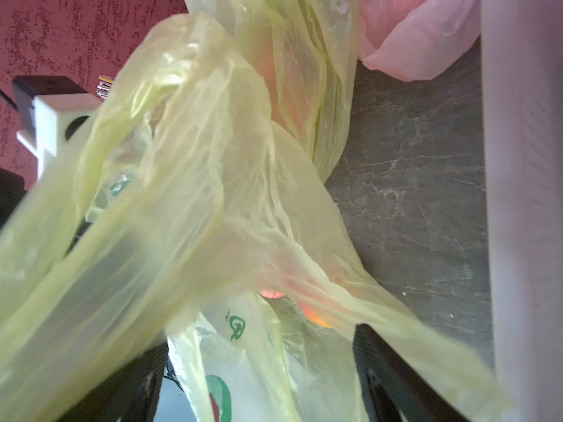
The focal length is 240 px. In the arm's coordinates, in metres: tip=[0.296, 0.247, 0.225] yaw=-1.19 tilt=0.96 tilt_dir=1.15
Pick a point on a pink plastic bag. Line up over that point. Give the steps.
Pink plastic bag: at (415, 34)
Going straight down, the gripper lands at: (402, 287)
Error right in the image ≈ 0.046 m
Error up in the image ≈ 0.182 m
Image right, in the arm's axes = (cos(yaw), sin(yaw)) = (cos(-1.19), sin(-1.19)) = (0.372, -0.928)
Image up, in the arm's axes = (-sin(yaw), cos(yaw)) = (0.928, 0.372)
Move = error right × image right + error up × image up = 0.046 × (0.372, -0.928) + 0.182 × (0.928, 0.372) = (0.186, 0.025) m
Target = tip + move = (0.296, 0.247) + (0.186, 0.025) = (0.482, 0.272) m
Length of the move = √(0.186² + 0.025²) = 0.188 m
Already lined up (within 0.02 m)? 0.188 ≥ 0.02, so no
